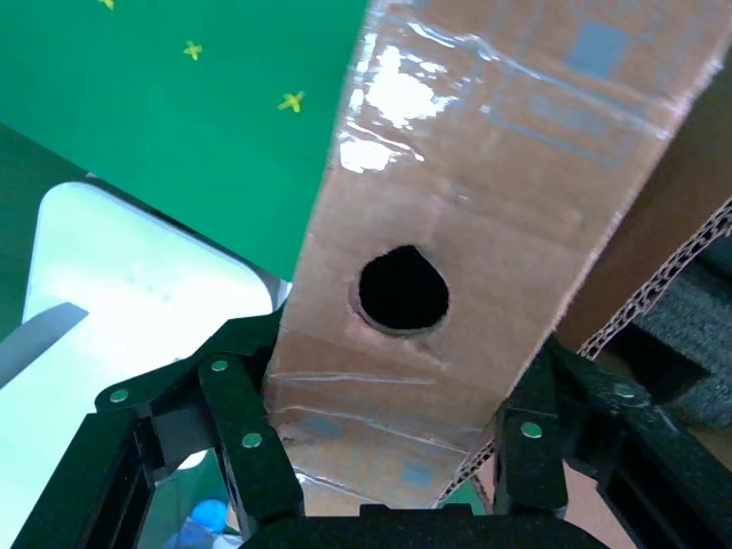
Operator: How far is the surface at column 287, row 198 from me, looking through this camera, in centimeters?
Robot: 36.3
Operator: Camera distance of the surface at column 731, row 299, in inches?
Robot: 11.9
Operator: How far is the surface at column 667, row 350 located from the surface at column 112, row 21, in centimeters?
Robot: 43.4
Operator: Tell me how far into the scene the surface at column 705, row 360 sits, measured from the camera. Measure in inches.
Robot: 12.0
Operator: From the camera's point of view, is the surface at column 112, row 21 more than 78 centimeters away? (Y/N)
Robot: N.
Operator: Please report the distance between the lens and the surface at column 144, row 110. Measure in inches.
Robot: 13.8
